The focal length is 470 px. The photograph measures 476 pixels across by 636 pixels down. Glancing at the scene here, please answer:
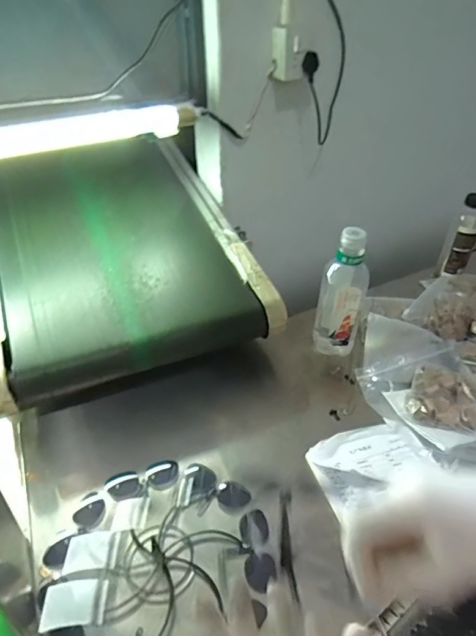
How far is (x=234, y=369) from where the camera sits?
875 mm

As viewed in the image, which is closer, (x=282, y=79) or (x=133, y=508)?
(x=133, y=508)

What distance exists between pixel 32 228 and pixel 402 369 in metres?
0.728

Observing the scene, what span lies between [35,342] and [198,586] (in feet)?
1.362

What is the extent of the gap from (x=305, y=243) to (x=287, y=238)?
1.85 inches

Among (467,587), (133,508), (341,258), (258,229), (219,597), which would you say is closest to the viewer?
(467,587)

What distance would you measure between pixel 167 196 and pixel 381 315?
1.685ft

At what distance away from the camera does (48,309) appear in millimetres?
755

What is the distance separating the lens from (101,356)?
716mm

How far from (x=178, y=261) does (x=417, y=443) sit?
501 millimetres

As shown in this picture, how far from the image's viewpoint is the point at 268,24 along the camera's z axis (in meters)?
0.832

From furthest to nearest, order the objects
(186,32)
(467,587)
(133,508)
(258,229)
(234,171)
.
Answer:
(258,229) → (234,171) → (186,32) → (133,508) → (467,587)

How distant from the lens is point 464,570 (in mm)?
280

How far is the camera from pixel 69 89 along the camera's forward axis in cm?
142.0

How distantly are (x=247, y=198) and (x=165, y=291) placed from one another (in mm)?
374

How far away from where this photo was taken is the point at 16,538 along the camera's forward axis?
581 mm

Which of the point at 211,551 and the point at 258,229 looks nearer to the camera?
the point at 211,551

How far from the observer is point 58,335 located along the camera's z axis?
72.7cm

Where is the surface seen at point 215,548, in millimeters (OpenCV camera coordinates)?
(-29, 292, 592)

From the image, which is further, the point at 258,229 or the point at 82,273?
the point at 258,229

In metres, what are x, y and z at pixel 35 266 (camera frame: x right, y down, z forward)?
(-0.353, -0.090, 0.817)

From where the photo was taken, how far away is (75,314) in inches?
29.75

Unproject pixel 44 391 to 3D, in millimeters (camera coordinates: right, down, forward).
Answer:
(-285, 108, 688)
